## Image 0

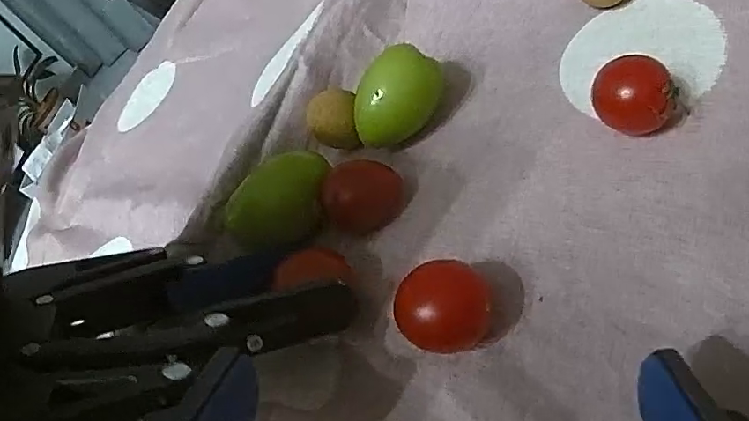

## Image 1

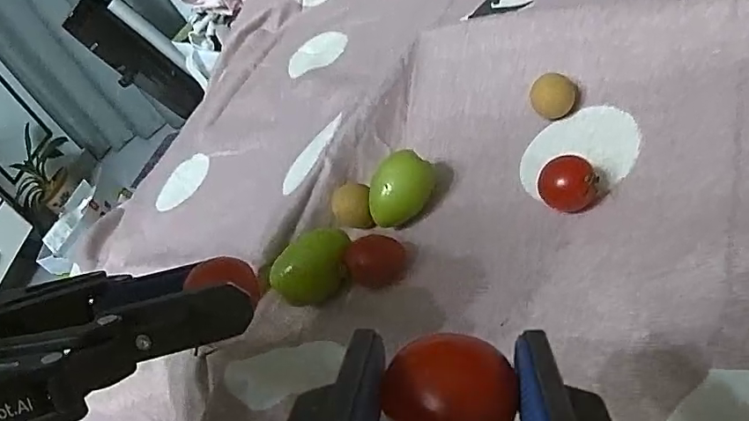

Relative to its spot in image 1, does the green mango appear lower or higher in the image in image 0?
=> Higher
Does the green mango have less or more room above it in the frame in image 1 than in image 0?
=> More
